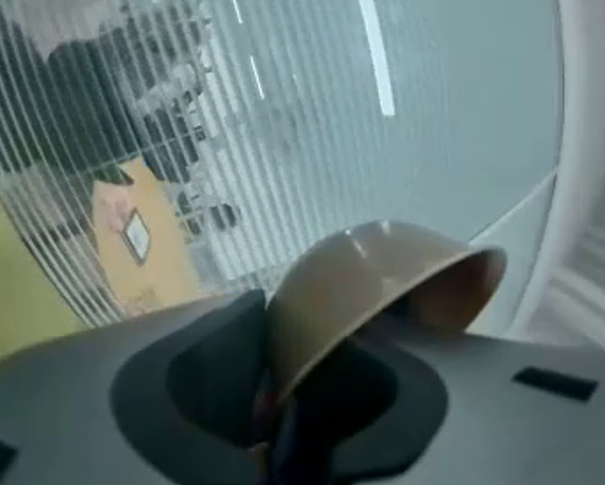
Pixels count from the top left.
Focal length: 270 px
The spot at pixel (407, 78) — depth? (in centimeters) 44.8 centimetres
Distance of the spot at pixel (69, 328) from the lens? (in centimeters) 40.0 centimetres
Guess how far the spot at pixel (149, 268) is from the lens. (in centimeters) 46.6 centimetres
